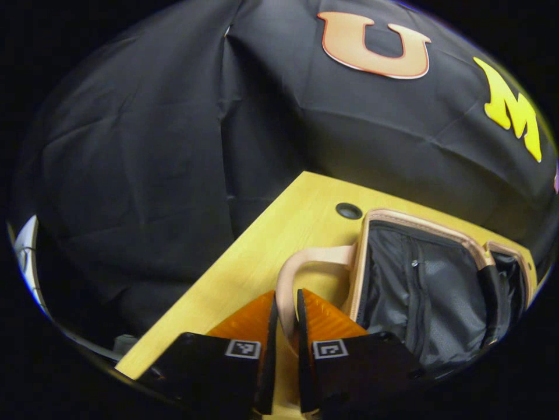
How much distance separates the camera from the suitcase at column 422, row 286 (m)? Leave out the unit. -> 0.141
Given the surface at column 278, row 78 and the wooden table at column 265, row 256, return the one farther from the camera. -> surface at column 278, row 78
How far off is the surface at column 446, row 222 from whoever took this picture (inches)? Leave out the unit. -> 12.4
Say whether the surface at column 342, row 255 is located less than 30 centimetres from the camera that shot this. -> Yes
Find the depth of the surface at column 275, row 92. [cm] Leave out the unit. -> 34.9
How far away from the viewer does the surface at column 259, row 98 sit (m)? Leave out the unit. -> 0.362
